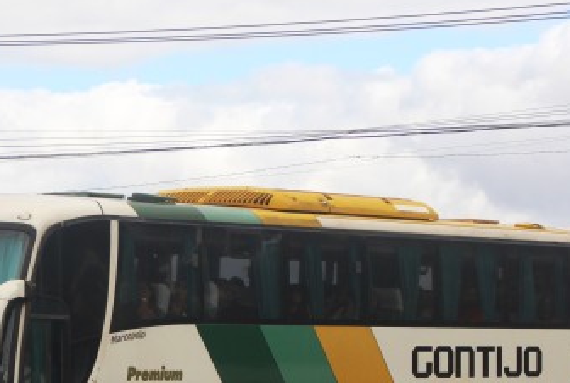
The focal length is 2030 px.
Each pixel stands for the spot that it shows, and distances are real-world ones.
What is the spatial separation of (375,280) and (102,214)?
4616mm

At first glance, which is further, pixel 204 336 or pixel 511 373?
pixel 511 373

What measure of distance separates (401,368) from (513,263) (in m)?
2.65

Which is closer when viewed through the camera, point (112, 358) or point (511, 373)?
point (112, 358)

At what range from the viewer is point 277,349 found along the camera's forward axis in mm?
22007

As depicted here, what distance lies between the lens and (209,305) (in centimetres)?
2113

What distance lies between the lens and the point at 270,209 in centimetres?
2267

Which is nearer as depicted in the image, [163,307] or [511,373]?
[163,307]

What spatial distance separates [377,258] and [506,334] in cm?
263

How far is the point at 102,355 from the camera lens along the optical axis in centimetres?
1974

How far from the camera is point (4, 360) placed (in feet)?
61.1

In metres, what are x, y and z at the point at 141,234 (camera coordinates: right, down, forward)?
(-1.45, 0.44, 20.44)

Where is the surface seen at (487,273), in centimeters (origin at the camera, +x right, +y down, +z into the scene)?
(250, 102, 2515)

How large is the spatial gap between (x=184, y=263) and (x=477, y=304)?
5331mm

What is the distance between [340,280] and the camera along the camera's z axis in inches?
904

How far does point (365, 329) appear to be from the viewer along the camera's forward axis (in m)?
23.3

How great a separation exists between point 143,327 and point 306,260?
286 centimetres

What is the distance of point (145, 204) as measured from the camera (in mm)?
20837

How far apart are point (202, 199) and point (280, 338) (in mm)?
1907

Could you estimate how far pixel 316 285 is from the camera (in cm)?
2260

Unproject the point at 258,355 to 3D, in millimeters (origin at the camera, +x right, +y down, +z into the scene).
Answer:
(-282, 1762, 21793)
